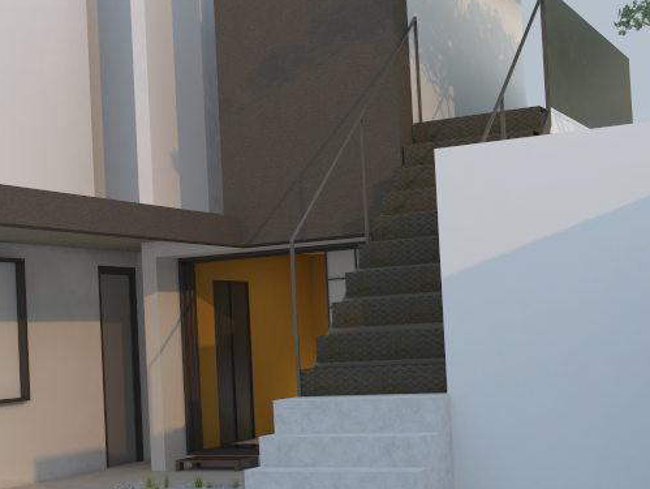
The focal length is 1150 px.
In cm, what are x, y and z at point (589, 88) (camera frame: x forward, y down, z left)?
(1072, -145, -246)

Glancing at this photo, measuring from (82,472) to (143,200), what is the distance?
2.69 metres

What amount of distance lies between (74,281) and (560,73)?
196 inches

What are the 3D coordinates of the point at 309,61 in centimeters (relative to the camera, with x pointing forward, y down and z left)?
(1002, -157, 13)

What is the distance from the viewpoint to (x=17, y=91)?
10.7 m

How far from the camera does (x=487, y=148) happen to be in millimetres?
6969

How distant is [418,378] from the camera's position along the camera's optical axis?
7.29 metres

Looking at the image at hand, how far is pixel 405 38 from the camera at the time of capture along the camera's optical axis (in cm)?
981

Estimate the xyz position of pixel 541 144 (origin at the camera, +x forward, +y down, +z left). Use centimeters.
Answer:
(682, -59, -128)

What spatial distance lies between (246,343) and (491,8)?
438 cm

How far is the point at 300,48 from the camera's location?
10060 millimetres

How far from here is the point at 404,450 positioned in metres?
6.73

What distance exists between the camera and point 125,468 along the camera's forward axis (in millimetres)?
11268

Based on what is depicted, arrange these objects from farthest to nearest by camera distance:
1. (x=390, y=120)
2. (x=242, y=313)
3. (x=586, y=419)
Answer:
(x=242, y=313) → (x=390, y=120) → (x=586, y=419)

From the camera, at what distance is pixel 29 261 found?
35.0 ft

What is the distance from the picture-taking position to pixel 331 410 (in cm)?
718

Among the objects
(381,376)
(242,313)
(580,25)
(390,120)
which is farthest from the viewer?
(242,313)

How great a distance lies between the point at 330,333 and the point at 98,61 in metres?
5.65

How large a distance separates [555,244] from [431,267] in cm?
149

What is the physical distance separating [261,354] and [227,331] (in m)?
0.69

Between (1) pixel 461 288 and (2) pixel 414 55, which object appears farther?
(2) pixel 414 55

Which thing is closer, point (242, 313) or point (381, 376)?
point (381, 376)

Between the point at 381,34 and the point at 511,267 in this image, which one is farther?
the point at 381,34
